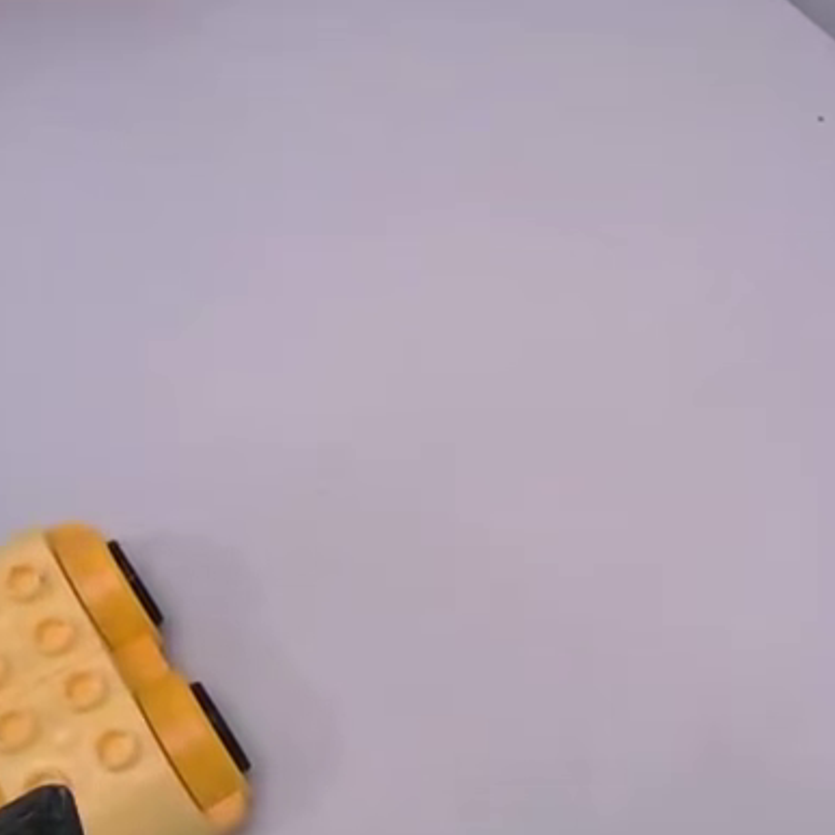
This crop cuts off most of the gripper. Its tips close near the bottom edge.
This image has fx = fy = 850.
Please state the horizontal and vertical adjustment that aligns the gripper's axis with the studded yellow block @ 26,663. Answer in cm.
left 10.6 centimetres, down 3.9 centimetres
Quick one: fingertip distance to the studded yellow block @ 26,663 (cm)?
14.2 centimetres
